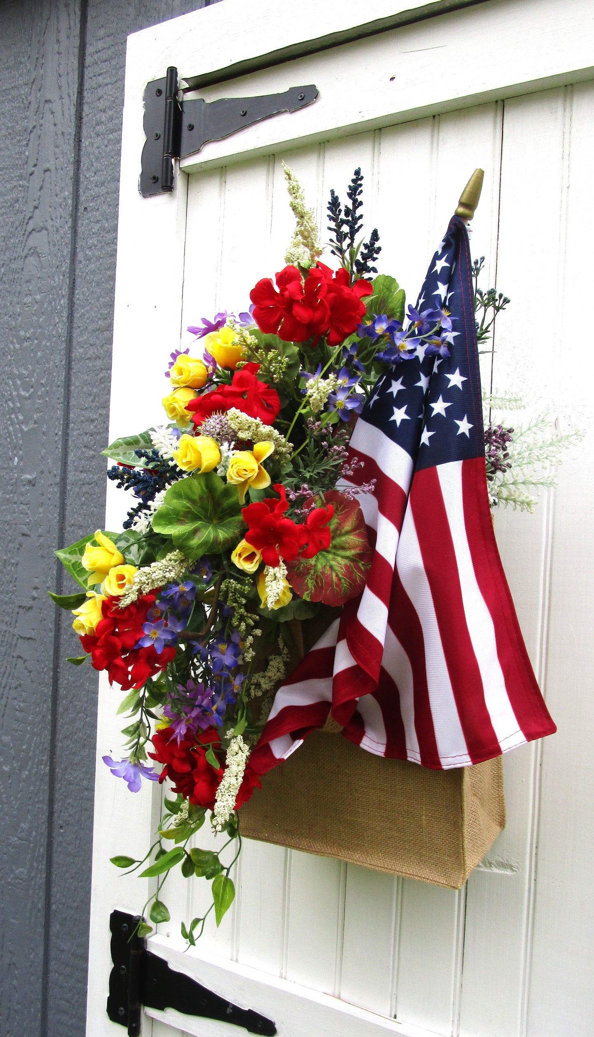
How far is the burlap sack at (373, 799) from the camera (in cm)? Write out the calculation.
Endpoints: (255, 791), (500, 830)
Actual size ≈ 28.2 cm
Apparent size = √((500 - 255)² + (830 - 791)²) = 248 px
Focal length ≈ 700 px
Depth = focal length · actual size / apparent size = 700 · 28.2 / 248 = 79.6 cm
